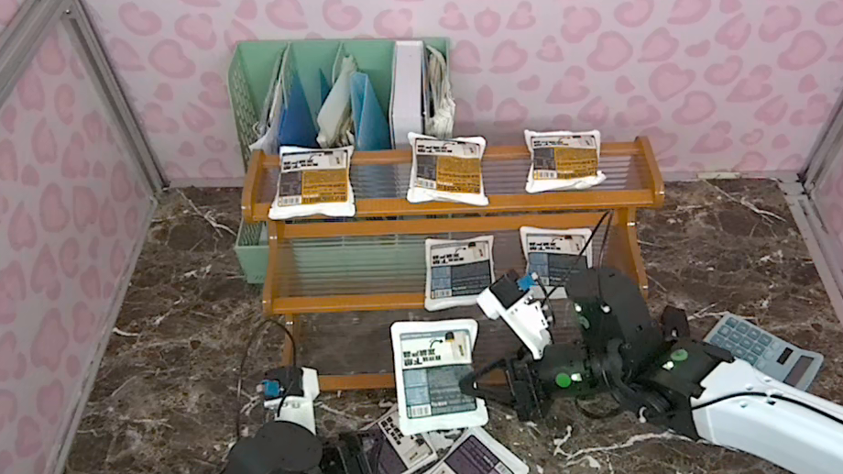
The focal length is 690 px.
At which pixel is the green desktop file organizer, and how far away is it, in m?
(363, 94), 0.991 m
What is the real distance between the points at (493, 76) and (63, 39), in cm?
64.6
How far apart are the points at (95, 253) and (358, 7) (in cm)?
57.5
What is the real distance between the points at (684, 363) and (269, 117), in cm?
64.3
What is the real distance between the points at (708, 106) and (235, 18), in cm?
78.3
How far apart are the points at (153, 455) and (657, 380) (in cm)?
67.8
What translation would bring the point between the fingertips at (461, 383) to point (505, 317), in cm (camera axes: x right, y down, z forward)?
4.5, -8.0, -5.1
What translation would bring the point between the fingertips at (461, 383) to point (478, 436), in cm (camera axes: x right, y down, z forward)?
2.6, 10.3, 15.1
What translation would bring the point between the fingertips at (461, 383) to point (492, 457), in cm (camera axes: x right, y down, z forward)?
4.3, 12.5, 13.4
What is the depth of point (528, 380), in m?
0.688
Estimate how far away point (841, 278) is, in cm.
113.2
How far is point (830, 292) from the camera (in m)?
1.098
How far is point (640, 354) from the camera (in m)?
0.647
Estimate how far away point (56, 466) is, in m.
0.953
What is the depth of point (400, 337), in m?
0.779
